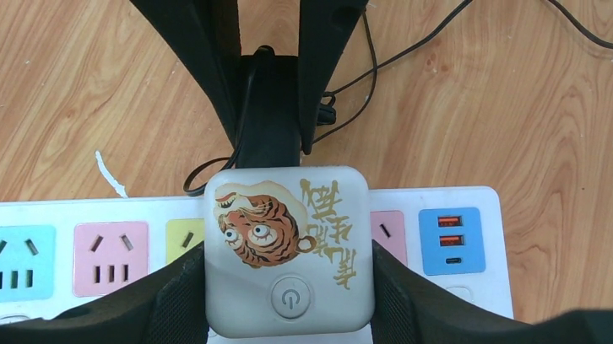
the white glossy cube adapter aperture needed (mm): 55
